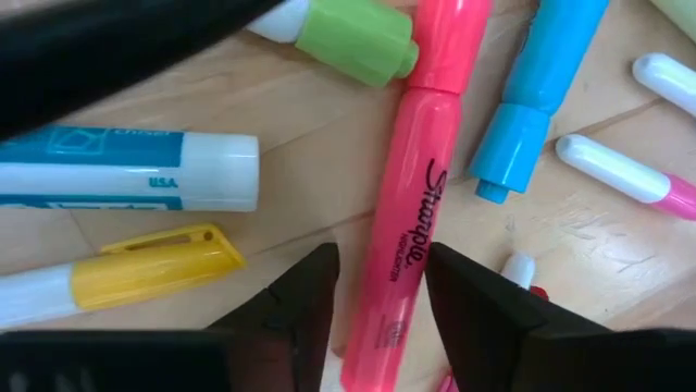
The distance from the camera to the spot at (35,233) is 3.3in.
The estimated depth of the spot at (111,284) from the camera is 3.3in.
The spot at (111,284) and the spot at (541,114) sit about 4.8in from each other.
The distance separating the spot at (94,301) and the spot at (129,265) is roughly 0.4in.
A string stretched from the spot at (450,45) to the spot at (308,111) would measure 1.6in.
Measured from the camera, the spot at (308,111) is 3.7in away.
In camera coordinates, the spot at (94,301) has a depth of 3.3in.
